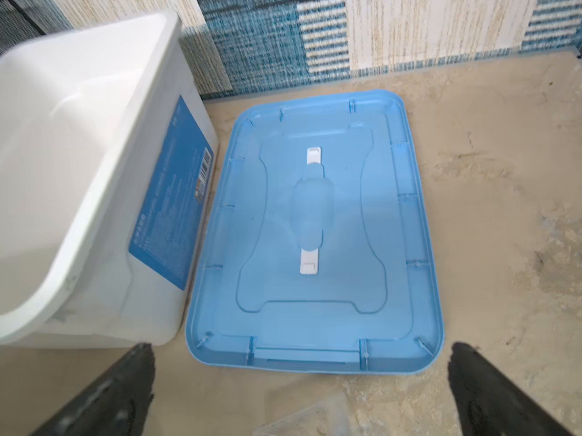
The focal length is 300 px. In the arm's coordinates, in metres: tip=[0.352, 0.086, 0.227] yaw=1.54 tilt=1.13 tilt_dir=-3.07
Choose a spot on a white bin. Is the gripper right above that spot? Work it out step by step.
White bin: at (12, 203)
Where the gripper would land: (351, 411)
Error right in the picture ≈ -0.357 m
Error up in the picture ≈ 0.188 m
Picture right, in the arm's axes = (cos(yaw), sin(yaw)) = (cos(1.54), sin(1.54)) = (0.031, 1.000)
Picture up, in the arm's axes = (-sin(yaw), cos(yaw)) = (-1.000, 0.031)
Move = error right × picture right + error up × picture up = -0.357 × (0.031, 1.000) + 0.188 × (-1.000, 0.031) = (-0.199, -0.351) m
Target = tip + move = (0.352, 0.086) + (-0.199, -0.351) = (0.153, -0.265) m
Distance to move = √((-0.199)² + (-0.351)²) = 0.403 m
Lined up (within 0.02 m)? 0.403 ≥ 0.02, so no
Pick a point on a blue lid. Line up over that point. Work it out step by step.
Blue lid: at (317, 288)
Where the gripper would land: (351, 411)
Error right in the picture ≈ -0.024 m
Error up in the picture ≈ 0.097 m
Picture right, in the arm's axes = (cos(yaw), sin(yaw)) = (cos(1.54), sin(1.54)) = (0.031, 1.000)
Picture up, in the arm's axes = (-sin(yaw), cos(yaw)) = (-1.000, 0.031)
Move = error right × picture right + error up × picture up = -0.024 × (0.031, 1.000) + 0.097 × (-1.000, 0.031) = (-0.098, -0.021) m
Target = tip + move = (0.352, 0.086) + (-0.098, -0.021) = (0.254, 0.065) m
Distance to move = √((-0.098)² + (-0.021)²) = 0.100 m
Already lined up (within 0.02 m)? 0.100 ≥ 0.02, so no
